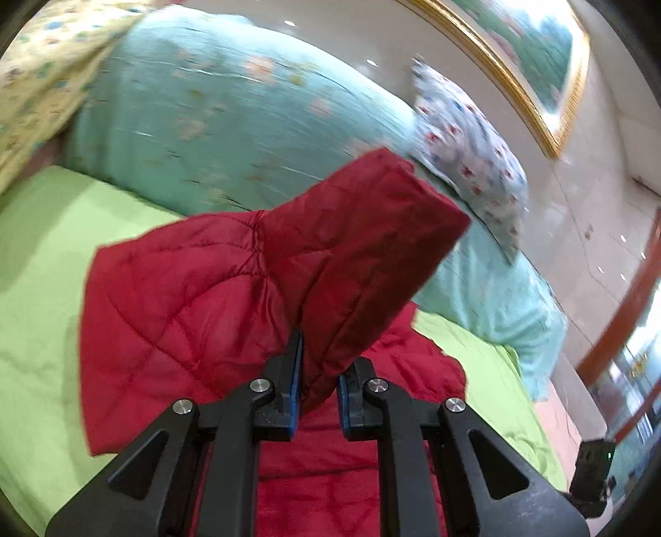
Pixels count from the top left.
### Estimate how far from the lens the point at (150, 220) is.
33.5 cm

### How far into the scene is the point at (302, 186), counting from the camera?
39.1 cm

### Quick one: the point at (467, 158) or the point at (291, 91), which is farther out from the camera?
the point at (467, 158)

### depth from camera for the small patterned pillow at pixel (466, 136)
41.2 cm

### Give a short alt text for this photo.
Robot gripper holding red quilted fabric on a bed

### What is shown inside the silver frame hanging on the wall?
The frame is gold, not silver.

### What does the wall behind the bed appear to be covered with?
It appears to be covered with glossy tiles.

